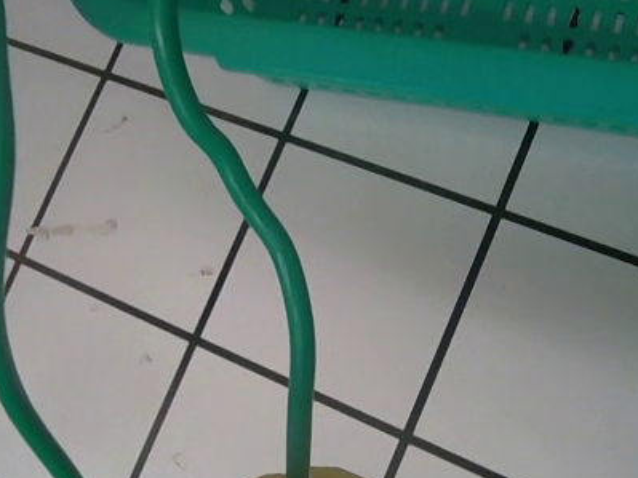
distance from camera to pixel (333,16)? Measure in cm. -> 29.5
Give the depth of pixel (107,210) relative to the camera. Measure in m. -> 0.297
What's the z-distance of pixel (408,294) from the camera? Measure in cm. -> 26.6
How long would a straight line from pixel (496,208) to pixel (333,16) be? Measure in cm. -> 11.5
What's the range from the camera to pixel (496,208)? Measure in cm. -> 26.8
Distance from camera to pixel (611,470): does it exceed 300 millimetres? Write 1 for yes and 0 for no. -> 0
